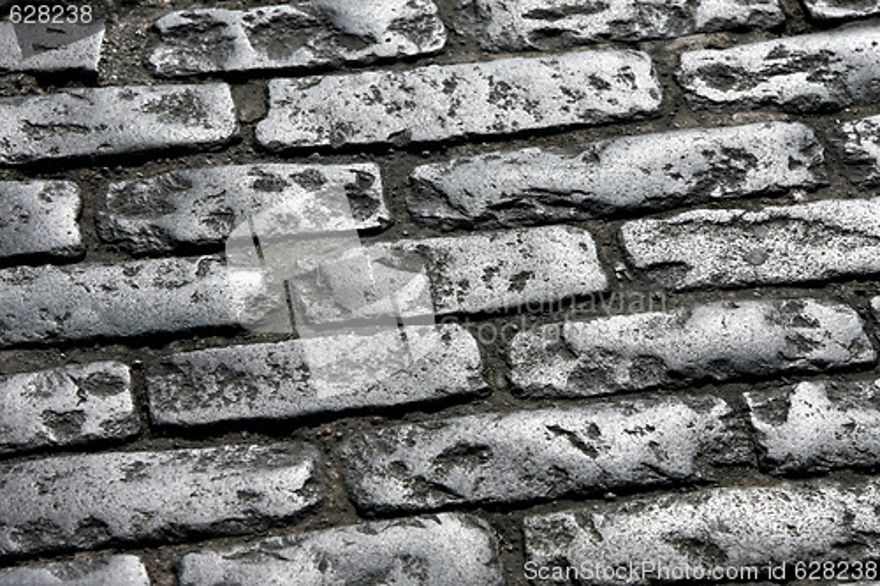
[request] Estimate how far from the lens the brick seen at (542, 454) is. Round it.
[reply] About 106 centimeters
[request] longest dimension the brick seen at (542, 454)
Round it.
[reply] About 24 centimeters
